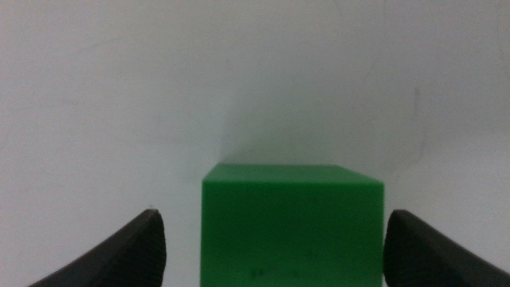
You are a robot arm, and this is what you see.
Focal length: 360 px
**Compute the x-y correction (end-effector frame, no approach) needed to point the gripper at the green cube at x=292, y=215. Reply in plain English.**
Translate 0.4 centimetres right and 1.6 centimetres up.

